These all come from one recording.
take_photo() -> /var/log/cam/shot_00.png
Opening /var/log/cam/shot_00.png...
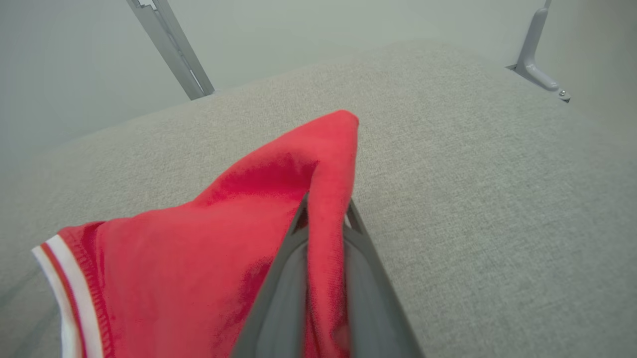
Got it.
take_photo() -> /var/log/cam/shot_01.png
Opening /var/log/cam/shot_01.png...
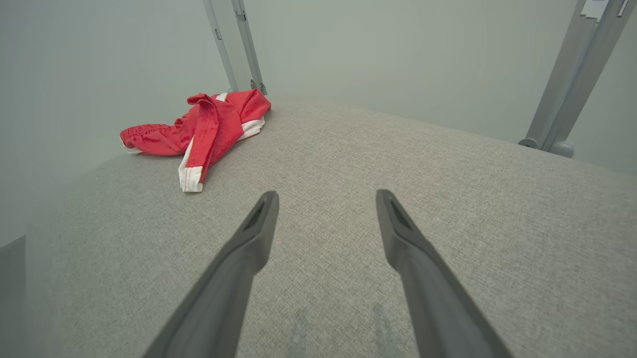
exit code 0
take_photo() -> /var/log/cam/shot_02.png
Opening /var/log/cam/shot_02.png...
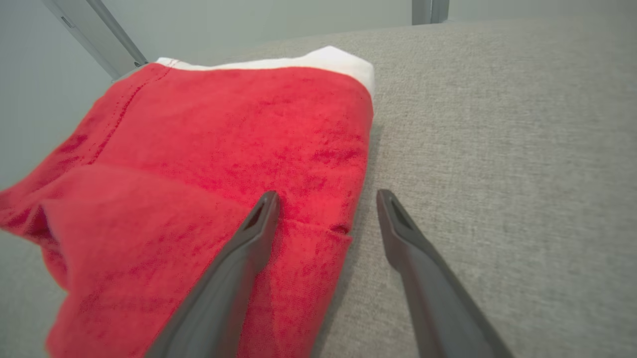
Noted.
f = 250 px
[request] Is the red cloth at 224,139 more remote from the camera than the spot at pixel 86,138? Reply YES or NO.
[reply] NO
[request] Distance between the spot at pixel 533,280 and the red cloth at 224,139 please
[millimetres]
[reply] 147 mm
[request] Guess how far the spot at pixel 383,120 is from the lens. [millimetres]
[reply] 152 mm
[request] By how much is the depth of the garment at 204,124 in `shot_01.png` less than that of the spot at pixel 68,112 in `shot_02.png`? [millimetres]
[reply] 356 mm
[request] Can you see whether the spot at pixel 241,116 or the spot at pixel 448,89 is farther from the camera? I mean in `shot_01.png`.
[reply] the spot at pixel 448,89
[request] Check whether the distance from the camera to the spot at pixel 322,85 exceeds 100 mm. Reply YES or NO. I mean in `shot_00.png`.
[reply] YES
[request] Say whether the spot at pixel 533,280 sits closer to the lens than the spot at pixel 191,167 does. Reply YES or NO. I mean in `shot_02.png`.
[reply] YES
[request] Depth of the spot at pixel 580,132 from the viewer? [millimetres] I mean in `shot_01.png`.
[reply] 413 mm
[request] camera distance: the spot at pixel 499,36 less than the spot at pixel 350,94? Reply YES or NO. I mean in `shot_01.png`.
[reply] YES
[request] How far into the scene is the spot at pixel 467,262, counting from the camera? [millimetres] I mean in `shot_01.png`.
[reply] 159 mm
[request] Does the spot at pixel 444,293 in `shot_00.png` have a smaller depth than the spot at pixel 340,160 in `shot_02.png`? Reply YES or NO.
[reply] NO
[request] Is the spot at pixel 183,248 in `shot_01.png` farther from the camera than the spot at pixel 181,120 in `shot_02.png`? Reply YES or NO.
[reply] YES
